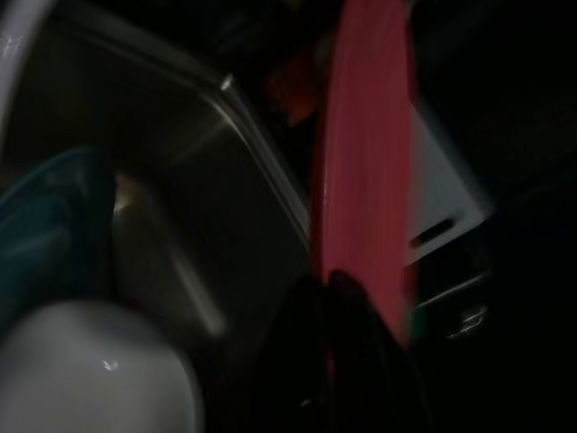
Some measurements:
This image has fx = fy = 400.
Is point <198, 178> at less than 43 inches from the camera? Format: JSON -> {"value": true}
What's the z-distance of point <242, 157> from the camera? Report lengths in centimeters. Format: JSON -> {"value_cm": 53.4}
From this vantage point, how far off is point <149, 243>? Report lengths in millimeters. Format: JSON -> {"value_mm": 537}
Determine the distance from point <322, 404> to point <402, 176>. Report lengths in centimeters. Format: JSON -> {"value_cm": 19.4}
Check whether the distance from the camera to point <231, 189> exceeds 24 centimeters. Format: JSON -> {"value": true}
